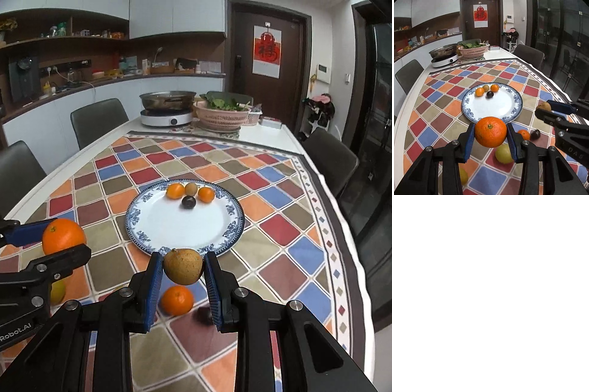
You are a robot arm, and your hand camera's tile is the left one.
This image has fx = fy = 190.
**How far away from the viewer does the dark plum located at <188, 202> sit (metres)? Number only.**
0.35

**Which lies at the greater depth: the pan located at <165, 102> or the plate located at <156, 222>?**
pan

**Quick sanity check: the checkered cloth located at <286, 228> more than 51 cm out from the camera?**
no

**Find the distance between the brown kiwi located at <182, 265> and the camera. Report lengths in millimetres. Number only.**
100

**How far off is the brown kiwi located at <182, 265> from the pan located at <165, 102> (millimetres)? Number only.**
735

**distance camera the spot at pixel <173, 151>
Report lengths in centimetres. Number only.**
57

